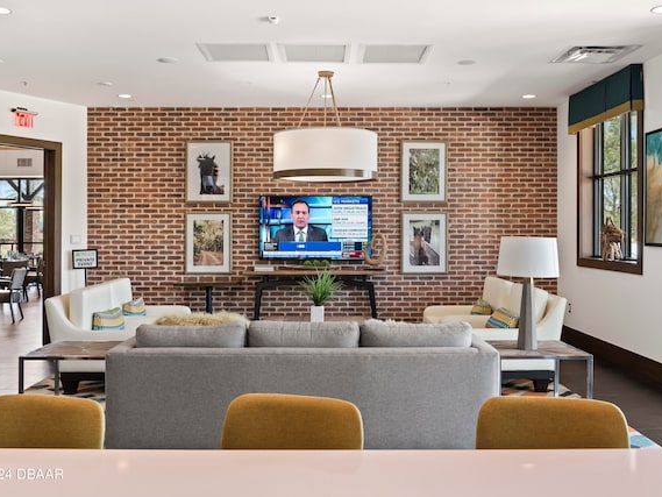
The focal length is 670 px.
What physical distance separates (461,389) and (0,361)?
5.20 metres

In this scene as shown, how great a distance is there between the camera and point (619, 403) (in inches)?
206

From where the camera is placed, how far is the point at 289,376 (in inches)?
145

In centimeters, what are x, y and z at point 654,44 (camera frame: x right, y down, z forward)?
(271, -170, 560)

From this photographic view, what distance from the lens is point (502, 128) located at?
851 centimetres

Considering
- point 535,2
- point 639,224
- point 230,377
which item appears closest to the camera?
point 230,377

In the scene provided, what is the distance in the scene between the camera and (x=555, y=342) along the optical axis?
4.70 metres

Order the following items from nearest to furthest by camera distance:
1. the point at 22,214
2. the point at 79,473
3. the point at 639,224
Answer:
the point at 79,473 < the point at 639,224 < the point at 22,214

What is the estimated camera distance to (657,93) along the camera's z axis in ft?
19.6

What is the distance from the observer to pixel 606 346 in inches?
275

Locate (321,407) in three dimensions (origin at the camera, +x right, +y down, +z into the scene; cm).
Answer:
(-3, 44, 184)

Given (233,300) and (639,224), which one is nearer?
(639,224)

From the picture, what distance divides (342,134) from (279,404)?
12.3 feet

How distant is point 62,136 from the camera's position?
27.0ft

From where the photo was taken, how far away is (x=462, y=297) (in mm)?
8567

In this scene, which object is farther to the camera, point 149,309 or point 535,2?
point 149,309

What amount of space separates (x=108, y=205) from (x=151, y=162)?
769mm

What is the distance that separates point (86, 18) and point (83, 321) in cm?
246

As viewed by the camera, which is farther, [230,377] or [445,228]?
[445,228]

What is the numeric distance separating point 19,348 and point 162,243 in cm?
203

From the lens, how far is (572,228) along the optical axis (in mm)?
8016

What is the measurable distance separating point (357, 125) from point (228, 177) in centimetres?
175

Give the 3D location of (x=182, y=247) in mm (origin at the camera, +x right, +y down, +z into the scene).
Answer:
(-1882, -15, 8556)
